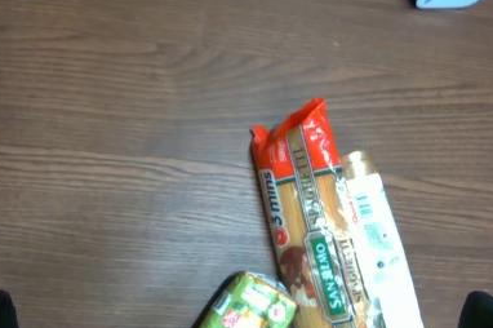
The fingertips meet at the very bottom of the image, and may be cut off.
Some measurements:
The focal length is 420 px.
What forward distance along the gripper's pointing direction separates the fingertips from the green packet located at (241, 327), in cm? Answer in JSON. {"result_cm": 19.0}
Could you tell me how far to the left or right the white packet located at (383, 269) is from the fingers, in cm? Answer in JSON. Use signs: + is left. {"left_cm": -14.4}
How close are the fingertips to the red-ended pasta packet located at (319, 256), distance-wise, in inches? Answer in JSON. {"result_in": 11.4}
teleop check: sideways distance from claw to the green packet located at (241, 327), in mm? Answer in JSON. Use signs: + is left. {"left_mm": -11}
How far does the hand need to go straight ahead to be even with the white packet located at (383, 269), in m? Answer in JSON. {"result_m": 0.237}
